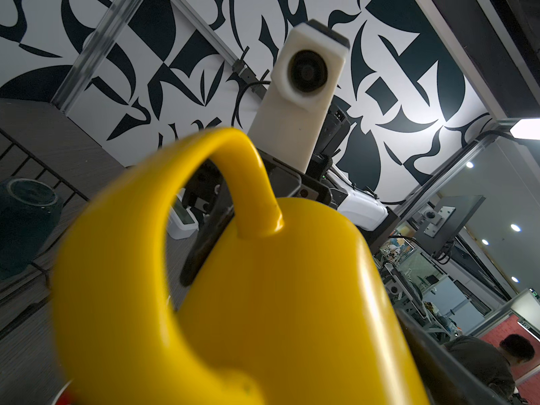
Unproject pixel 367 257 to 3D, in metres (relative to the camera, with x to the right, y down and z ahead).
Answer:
(0.035, 0.018, 0.078)

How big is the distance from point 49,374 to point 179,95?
0.653 meters

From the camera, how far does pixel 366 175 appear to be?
76.1cm

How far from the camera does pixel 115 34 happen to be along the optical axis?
26.25 inches

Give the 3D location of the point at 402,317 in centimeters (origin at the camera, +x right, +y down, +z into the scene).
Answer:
(4.8, 3.8, 8.0)

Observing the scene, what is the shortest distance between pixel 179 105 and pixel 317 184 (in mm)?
700

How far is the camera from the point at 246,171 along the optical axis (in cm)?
6.4

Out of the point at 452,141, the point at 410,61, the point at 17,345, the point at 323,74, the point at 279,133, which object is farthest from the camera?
the point at 452,141

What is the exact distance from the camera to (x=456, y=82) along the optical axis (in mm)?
663

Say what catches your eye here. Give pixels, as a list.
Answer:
- teal mug (10, 224)

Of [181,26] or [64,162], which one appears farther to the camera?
[181,26]

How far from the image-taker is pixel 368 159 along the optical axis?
0.745 m

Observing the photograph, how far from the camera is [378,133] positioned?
0.719 metres

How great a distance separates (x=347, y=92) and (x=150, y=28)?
2.018 feet

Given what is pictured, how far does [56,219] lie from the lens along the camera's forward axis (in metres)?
0.325

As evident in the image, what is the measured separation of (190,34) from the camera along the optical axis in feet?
2.175

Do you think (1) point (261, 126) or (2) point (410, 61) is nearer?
(1) point (261, 126)

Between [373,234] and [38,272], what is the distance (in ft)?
1.864
